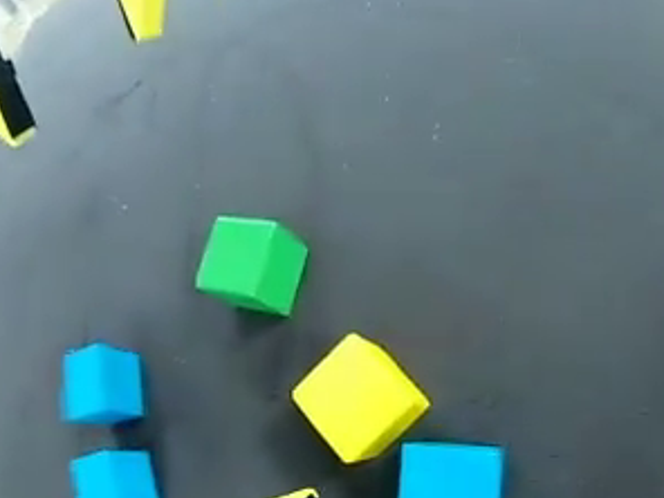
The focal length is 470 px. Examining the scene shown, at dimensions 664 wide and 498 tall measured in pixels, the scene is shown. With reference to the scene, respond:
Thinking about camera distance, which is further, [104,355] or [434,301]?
[104,355]

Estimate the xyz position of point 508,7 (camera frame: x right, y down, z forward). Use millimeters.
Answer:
(84, -136, 224)

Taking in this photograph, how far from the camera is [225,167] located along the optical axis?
0.244 metres

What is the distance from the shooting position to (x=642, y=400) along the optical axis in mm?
132

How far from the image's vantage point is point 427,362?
16.8 centimetres

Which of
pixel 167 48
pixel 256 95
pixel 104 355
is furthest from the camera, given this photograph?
pixel 167 48

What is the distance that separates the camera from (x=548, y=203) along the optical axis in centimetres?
17.3

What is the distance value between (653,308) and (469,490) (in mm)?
97

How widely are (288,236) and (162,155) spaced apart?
0.429 feet

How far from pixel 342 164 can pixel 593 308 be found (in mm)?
126

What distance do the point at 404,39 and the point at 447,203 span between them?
0.350 ft

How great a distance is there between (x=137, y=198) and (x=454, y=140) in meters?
0.182

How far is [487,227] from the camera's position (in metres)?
0.179

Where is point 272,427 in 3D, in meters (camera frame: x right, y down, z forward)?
(-0.027, 0.070, 0.182)

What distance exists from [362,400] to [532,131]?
134 mm

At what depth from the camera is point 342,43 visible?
251 millimetres

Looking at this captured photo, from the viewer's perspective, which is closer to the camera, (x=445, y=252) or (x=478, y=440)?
(x=478, y=440)

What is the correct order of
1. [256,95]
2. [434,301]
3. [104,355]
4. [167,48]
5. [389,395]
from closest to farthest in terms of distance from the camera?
[389,395]
[434,301]
[104,355]
[256,95]
[167,48]

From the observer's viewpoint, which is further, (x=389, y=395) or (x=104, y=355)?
(x=104, y=355)

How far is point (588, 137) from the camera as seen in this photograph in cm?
17.8

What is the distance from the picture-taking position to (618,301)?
0.488ft

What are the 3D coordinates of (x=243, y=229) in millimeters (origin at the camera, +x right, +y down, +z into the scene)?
(-35, -8, 185)

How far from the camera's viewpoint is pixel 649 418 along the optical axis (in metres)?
0.129
